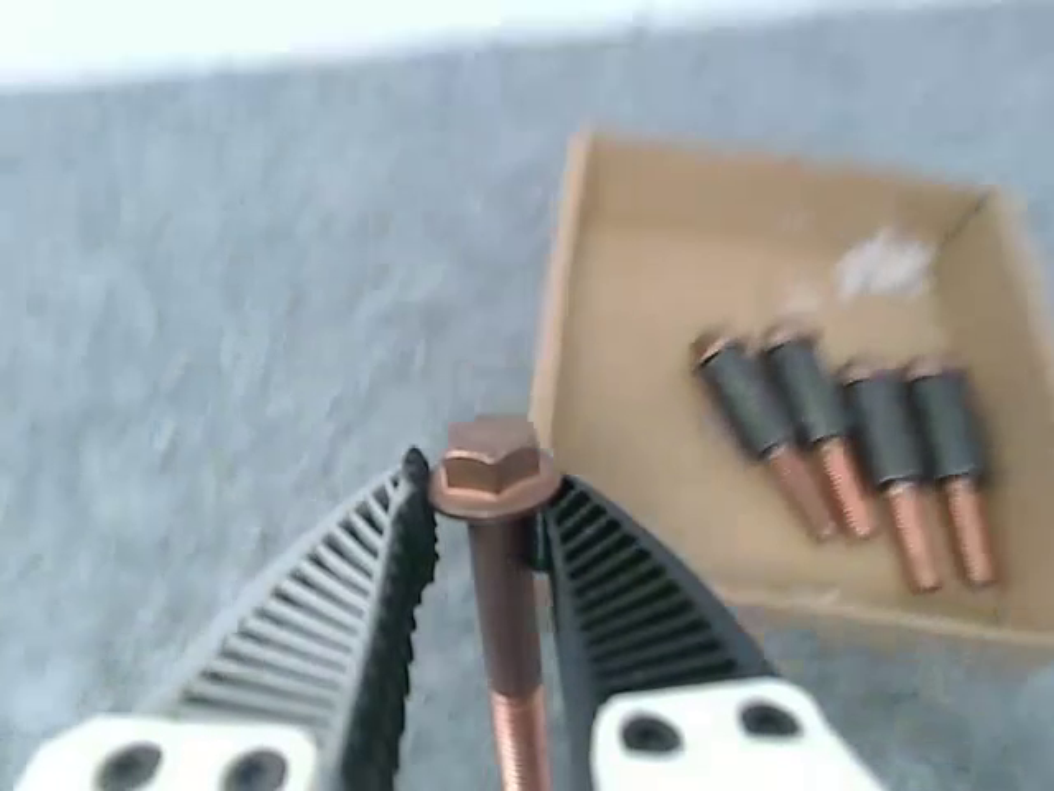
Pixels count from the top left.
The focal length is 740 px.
What's the real length of the copper hex-head bolt at (733,378), longest dimension? Reply in plain English.
Answer: My estimate is 7.2 centimetres.
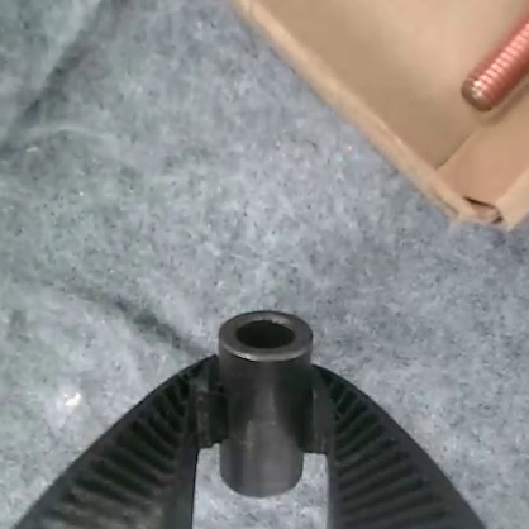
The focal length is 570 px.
What's the real length of the short dark metal sleeve at (249,368), longest dimension? Reply in plain English.
Answer: My estimate is 3.9 centimetres.
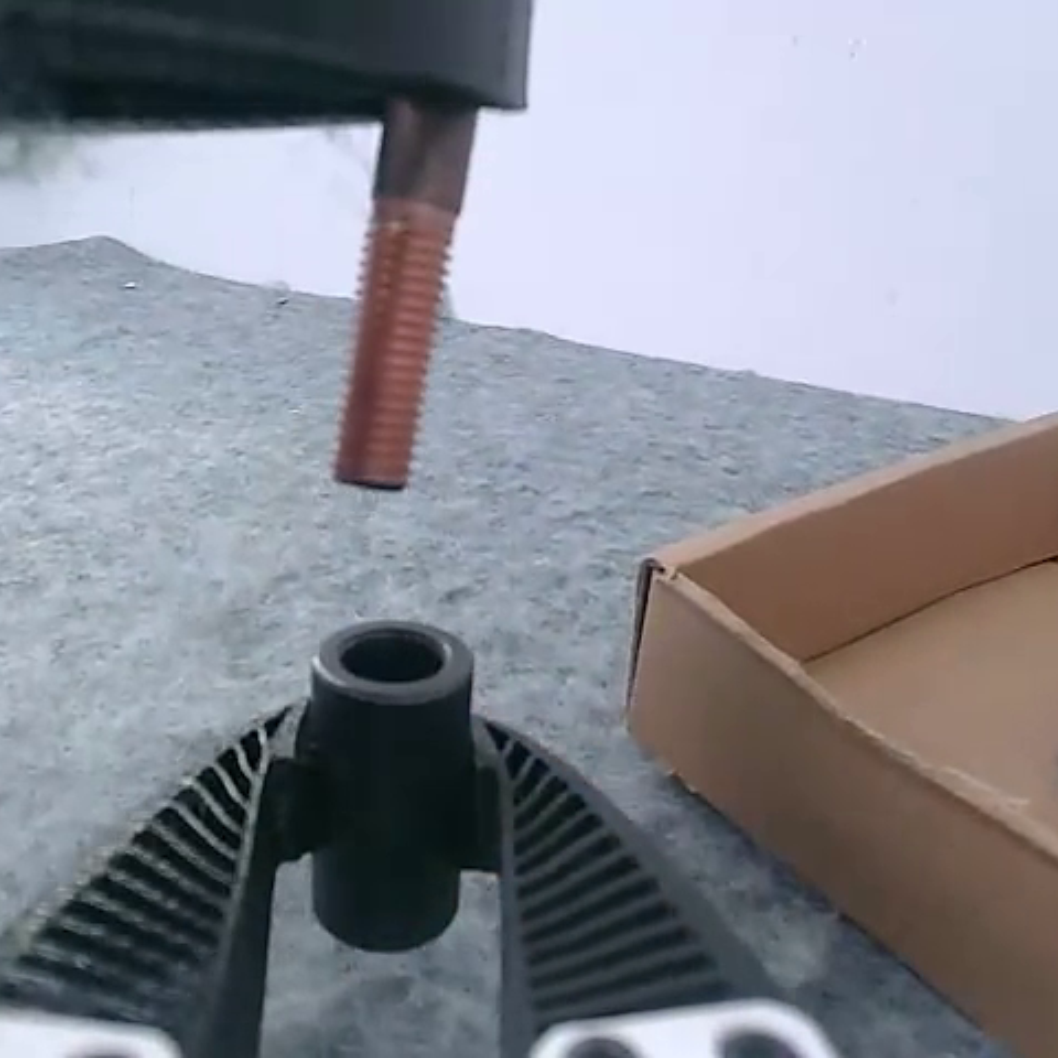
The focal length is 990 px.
What's the real length of the copper-coloured hex-head bolt at (428,142), longest dimension? Reply in plain English.
Answer: My estimate is 3.7 centimetres.
